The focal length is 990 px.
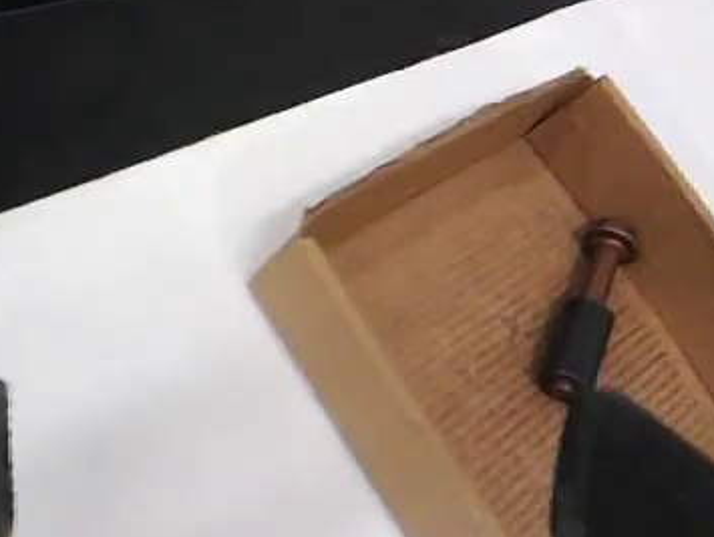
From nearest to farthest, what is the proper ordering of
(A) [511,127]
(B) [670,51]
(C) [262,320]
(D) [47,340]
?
(D) [47,340]
(C) [262,320]
(A) [511,127]
(B) [670,51]

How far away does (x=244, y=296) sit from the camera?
308 millimetres

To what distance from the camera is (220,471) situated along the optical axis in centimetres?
28.5

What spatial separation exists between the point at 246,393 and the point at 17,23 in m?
0.14

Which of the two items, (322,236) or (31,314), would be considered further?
(322,236)

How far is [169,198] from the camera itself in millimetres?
308

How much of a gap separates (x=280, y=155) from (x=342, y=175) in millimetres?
24

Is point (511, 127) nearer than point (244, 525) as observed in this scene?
No

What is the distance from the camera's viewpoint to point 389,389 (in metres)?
0.27

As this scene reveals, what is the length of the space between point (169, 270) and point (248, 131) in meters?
0.06

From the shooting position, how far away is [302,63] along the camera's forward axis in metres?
0.36

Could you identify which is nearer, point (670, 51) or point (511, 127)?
point (511, 127)

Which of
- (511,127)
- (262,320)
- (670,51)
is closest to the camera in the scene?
(262,320)

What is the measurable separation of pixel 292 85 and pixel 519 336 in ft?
0.39

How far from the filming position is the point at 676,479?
0.321 feet

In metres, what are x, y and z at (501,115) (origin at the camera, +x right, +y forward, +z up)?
(0.048, 0.335, 0.051)

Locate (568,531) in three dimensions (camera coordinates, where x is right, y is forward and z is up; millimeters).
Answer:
(24, 121, -30)

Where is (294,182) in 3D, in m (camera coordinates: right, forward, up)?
(-0.021, 0.335, 0.029)

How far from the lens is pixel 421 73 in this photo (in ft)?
1.26

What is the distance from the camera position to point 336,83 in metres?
0.36

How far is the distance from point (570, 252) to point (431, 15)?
0.367 feet

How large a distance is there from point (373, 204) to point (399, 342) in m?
0.05

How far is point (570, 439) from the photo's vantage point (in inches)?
4.69
